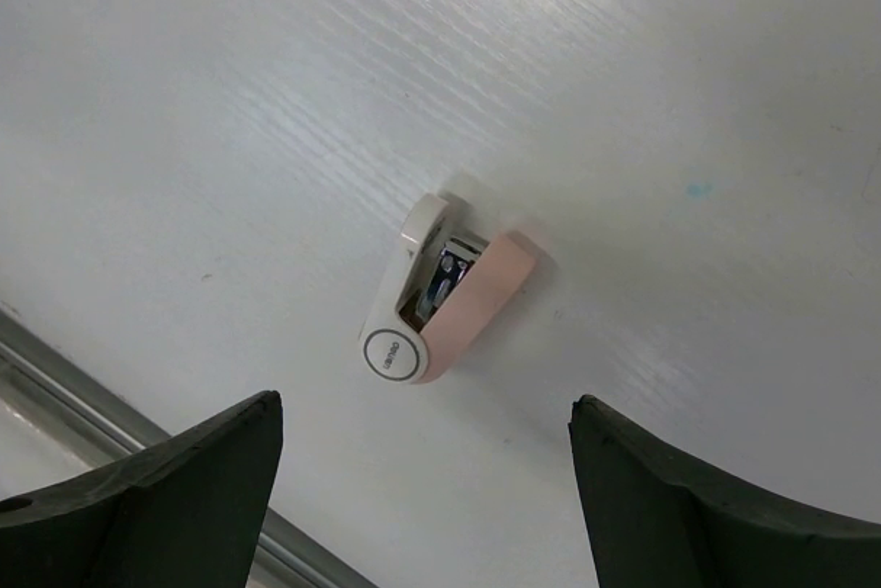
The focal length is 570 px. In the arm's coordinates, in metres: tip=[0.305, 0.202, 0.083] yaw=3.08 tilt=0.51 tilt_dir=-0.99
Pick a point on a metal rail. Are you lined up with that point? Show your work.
Metal rail: pixel (103, 430)
Spot straight below the gripper: (474, 330)
Gap right in the image: about -0.237 m
Gap up in the image: about -0.120 m
Image right, in the arm's axes = (cos(yaw), sin(yaw)) = (cos(3.08), sin(3.08)) = (-0.998, 0.062)
Image up, in the arm's axes = (-sin(yaw), cos(yaw)) = (-0.062, -0.998)
Move = gap right * image right + gap up * image up = -0.237 * (-0.998, 0.062) + (-0.120) * (-0.062, -0.998) = (0.244, 0.105) m
New position = tip + move = (0.305, 0.202) + (0.244, 0.105) = (0.549, 0.307) m
Distance to move = sqrt(0.244^2 + 0.105^2) = 0.266 m
Lined up (within 0.02 m)? 0.266 >= 0.02, so no
